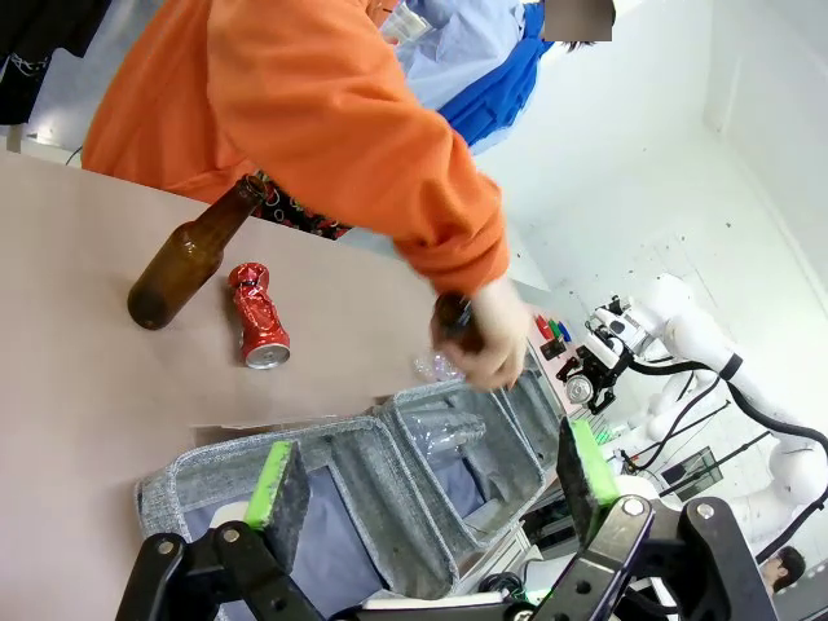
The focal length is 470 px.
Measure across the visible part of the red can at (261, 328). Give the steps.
True span: about 12.7 cm
Endpoints: (250, 262), (268, 368)
Span in the image = sqrt((268 - 250)^2 + (368 - 262)^2) = 108 px
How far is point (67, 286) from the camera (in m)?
0.36
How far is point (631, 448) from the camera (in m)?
1.94
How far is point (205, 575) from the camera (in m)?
0.09
